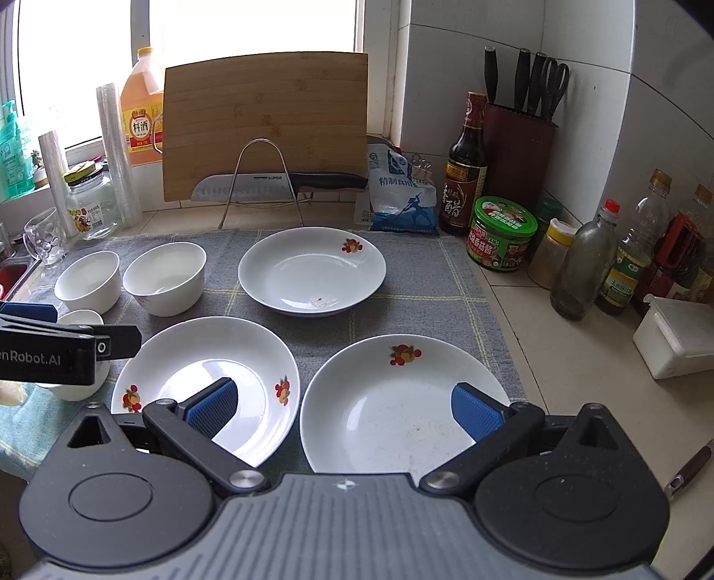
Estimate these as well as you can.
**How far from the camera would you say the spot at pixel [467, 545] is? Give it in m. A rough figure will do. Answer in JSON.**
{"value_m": 0.04}

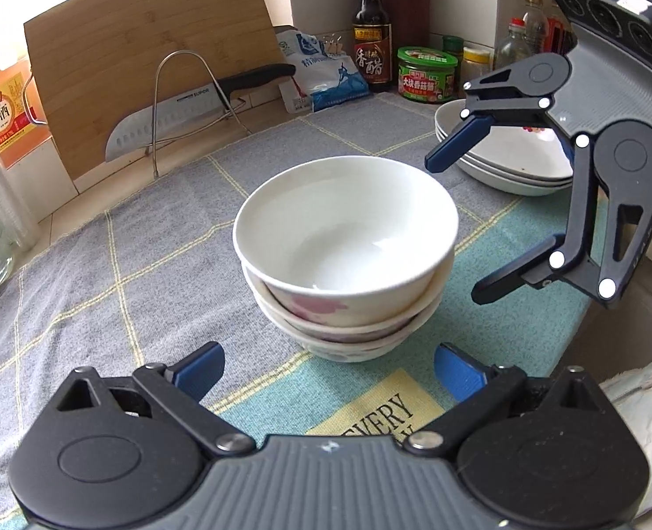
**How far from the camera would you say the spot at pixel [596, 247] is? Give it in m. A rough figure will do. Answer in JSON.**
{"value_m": 0.24}

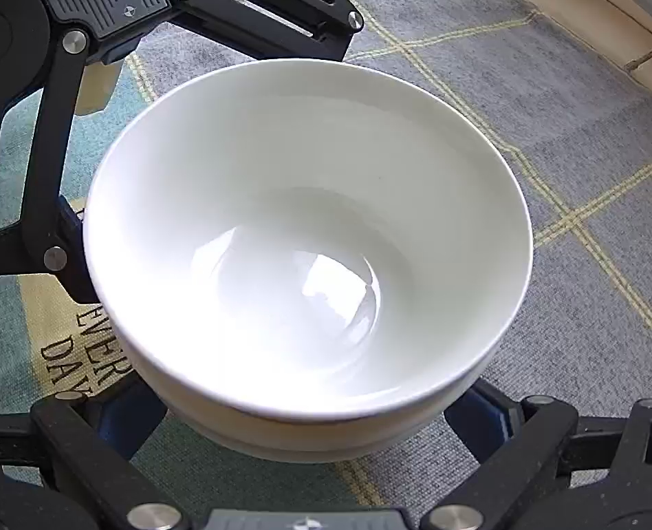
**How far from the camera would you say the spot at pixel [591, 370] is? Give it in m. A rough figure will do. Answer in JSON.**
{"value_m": 0.19}

